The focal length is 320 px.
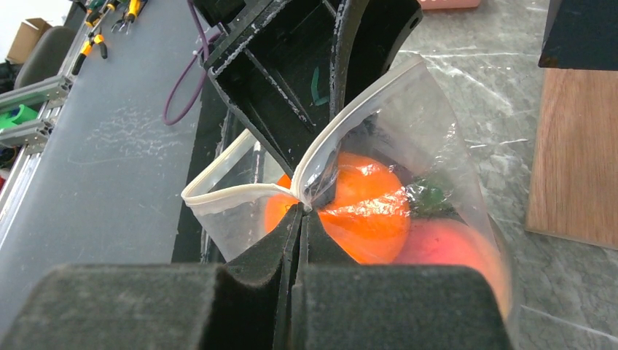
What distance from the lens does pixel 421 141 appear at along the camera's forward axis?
159 mm

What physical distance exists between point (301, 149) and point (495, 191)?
264mm

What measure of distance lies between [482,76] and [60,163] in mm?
733

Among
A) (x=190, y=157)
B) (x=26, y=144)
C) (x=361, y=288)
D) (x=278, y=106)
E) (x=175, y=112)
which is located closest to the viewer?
(x=361, y=288)

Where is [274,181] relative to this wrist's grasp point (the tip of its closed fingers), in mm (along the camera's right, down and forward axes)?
(-48, -8, 275)

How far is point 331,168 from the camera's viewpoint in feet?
0.479

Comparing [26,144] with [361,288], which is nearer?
[361,288]

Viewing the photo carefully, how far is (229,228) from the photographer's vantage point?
0.549 feet

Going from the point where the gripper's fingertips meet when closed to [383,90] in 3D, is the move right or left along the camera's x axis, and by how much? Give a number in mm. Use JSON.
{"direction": "right", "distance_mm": 37}

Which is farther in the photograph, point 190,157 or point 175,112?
point 175,112

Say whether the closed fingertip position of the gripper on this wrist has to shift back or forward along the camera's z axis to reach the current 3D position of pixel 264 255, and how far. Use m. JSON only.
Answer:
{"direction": "back", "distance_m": 0.063}

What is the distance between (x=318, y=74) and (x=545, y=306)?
11.40 inches

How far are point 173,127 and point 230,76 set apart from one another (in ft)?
1.421

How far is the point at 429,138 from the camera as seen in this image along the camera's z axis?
0.522 ft

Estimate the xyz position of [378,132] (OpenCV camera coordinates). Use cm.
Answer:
(3.0, -2.0, 15.1)

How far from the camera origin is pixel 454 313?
3.0 centimetres

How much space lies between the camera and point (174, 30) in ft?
2.171

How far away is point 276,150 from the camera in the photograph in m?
0.156

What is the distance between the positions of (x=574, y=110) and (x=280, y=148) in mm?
336

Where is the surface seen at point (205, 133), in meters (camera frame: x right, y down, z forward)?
(-0.172, -0.063, 0.499)

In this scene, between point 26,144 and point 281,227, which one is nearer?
point 281,227

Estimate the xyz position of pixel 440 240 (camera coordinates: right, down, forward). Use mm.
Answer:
(66, 36, 166)

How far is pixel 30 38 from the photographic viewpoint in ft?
7.084

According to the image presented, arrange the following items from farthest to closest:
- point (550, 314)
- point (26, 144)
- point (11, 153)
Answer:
point (11, 153)
point (26, 144)
point (550, 314)

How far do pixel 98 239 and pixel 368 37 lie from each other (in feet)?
1.695

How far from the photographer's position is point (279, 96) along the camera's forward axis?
15.2 centimetres

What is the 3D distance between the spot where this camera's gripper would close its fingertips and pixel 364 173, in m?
0.036
